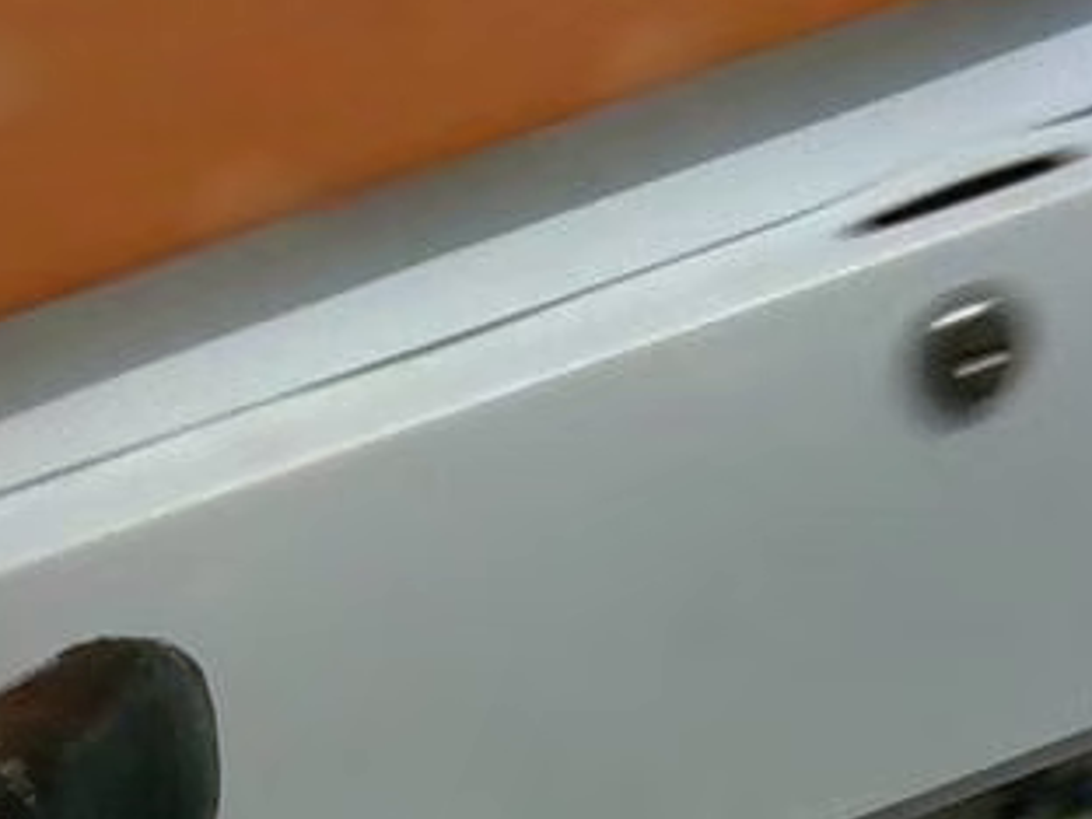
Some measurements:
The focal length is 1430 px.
The true width of the small round lock is 0.7 inches.
The depth of the small round lock is 9.0 inches.
